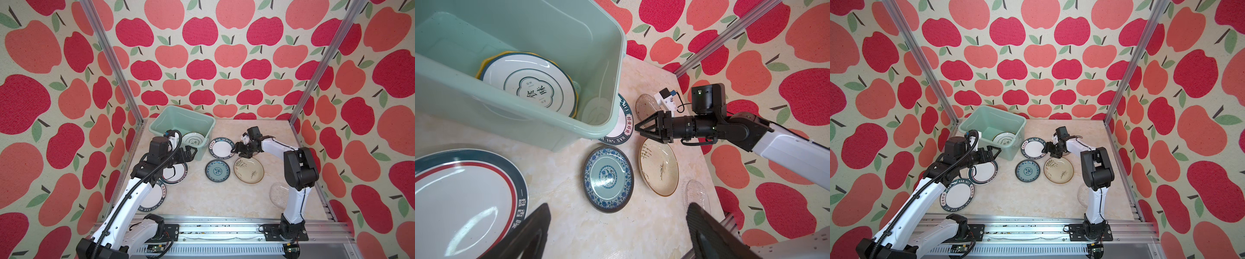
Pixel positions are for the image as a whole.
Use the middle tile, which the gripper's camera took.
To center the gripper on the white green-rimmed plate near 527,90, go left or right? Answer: left
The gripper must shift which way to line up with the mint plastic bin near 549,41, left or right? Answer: left
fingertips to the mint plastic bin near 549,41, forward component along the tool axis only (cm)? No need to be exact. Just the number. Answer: 32
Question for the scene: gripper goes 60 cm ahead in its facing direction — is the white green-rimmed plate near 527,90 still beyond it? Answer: No.
